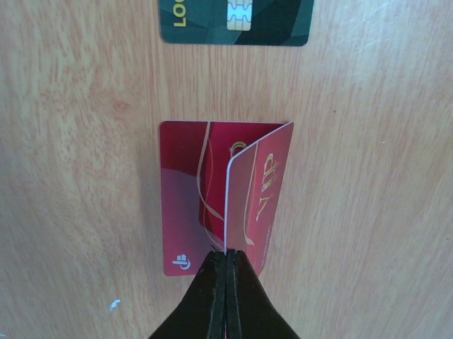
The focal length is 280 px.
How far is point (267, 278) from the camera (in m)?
0.161
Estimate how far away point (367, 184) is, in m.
0.141
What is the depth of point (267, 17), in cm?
9.7
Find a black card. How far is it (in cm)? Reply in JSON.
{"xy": [272, 22], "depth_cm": 9.8}
